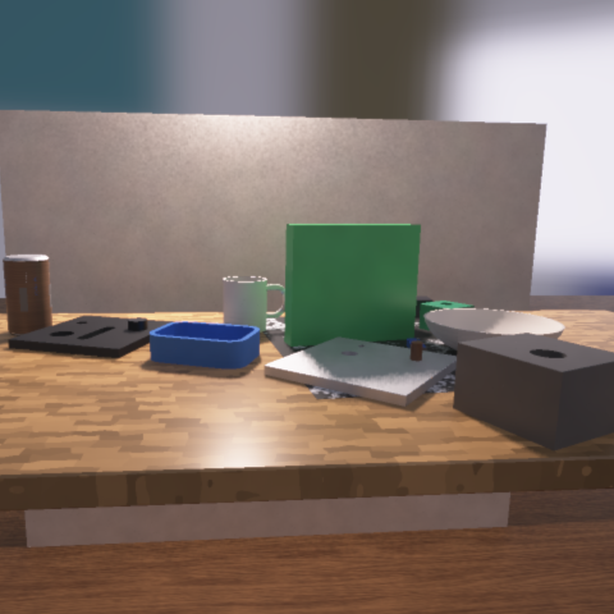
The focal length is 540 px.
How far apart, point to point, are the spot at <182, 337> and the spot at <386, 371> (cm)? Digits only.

25.9

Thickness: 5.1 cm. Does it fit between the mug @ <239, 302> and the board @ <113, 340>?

yes

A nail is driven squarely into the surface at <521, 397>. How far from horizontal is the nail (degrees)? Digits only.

0

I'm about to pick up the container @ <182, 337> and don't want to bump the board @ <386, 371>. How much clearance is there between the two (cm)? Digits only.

3.9

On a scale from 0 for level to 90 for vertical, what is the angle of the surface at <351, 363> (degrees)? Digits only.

0

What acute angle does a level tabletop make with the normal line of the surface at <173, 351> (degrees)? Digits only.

0

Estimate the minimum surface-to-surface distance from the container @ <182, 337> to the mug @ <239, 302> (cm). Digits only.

9.2

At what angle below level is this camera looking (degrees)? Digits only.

10

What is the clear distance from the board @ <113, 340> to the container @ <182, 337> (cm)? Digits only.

3.7

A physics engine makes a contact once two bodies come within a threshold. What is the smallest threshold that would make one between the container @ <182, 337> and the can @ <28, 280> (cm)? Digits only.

21.8

